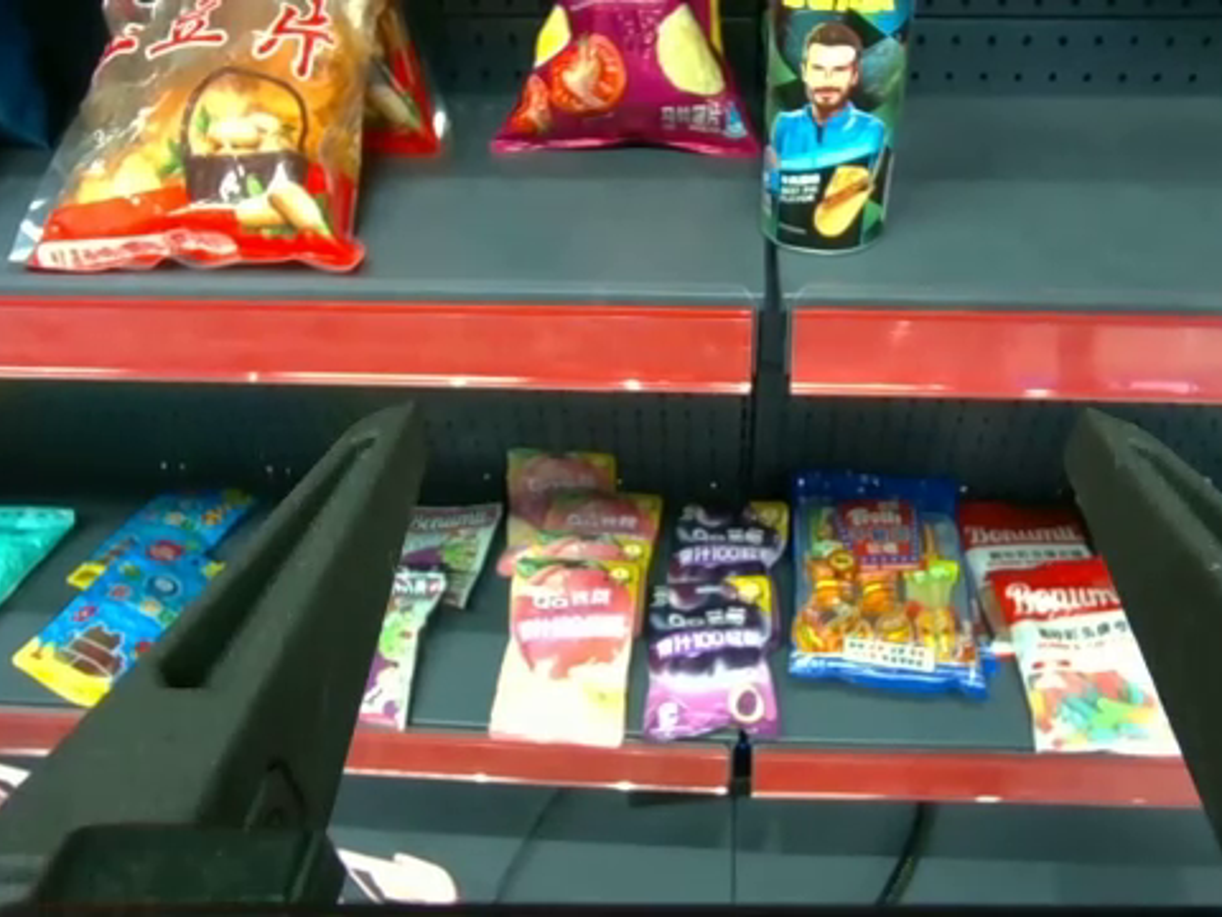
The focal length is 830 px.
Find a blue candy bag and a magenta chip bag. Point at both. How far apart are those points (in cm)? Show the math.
Blue candy bag: at (887, 587), depth ≈ 74.1 cm
Magenta chip bag: at (635, 59), depth ≈ 49.0 cm
Gap in the image plane ≈ 40.4 cm
Depth gap = 74.1 - 49.0 = 25.1 cm
Straight-line distance = sqrt(gap in the image plane^2 + depth gap^2) = sqrt(40.4^2 + 25.1^2) = 47.6 cm
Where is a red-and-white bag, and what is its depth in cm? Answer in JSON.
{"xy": [1060, 612], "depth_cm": 72.0}
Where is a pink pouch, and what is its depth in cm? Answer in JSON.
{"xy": [563, 648], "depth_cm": 70.6}
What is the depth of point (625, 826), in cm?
98.7
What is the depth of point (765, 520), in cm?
81.8
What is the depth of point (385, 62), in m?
0.516
